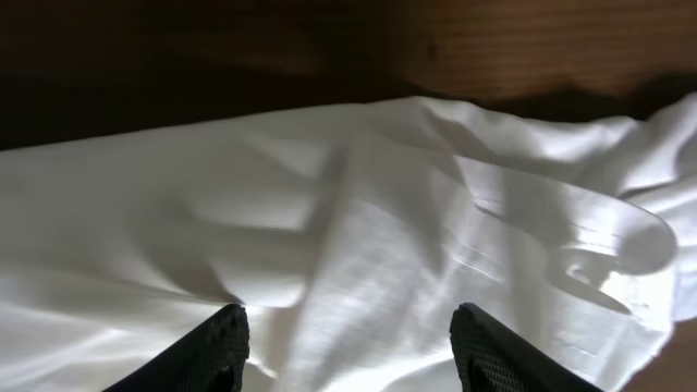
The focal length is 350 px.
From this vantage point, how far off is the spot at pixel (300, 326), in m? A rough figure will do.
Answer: That's 0.12 metres.
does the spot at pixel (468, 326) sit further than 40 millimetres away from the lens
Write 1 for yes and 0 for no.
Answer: 1
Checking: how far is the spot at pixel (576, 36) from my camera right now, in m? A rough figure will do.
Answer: The spot at pixel (576, 36) sits about 0.13 metres away.
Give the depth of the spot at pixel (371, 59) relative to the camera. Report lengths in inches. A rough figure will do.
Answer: I'd say 5 inches.
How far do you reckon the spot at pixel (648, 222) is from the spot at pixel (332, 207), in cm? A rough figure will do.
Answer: approx 13 centimetres
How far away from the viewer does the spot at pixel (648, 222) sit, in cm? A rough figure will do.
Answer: Estimated at 14 centimetres.
